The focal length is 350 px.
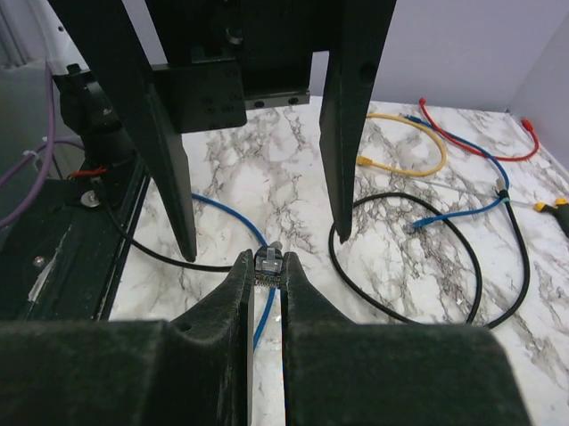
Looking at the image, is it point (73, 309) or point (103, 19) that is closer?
point (103, 19)

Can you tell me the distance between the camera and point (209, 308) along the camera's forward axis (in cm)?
8.7

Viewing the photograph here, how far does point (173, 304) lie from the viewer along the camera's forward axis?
14.88 inches

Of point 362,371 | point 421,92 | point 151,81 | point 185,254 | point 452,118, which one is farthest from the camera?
point 421,92

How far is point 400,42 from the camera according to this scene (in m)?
0.686

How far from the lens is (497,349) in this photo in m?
0.031

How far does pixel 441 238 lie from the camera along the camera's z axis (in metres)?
0.485

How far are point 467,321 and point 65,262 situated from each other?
0.465m

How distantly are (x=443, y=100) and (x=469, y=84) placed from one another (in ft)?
0.196

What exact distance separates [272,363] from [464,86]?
28.55 inches

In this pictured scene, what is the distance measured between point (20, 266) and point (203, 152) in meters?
0.283

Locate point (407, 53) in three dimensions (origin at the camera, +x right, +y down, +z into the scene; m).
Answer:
(0.248, -0.323, 0.703)

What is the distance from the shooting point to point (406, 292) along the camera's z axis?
0.419 m

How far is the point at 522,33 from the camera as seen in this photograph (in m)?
0.685

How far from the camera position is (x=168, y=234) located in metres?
0.440

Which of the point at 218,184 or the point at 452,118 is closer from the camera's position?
the point at 218,184

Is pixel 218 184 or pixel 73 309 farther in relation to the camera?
pixel 218 184

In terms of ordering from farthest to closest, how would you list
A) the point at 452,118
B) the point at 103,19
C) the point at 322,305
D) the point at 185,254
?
the point at 452,118
the point at 185,254
the point at 103,19
the point at 322,305

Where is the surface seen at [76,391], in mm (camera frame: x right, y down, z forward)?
(-18, 15, 29)

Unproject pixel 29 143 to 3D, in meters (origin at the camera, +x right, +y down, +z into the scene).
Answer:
(-0.379, -0.103, 0.518)

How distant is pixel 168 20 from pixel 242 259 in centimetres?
11.0

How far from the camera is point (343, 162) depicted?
16.0cm

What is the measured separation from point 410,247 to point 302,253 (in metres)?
0.150
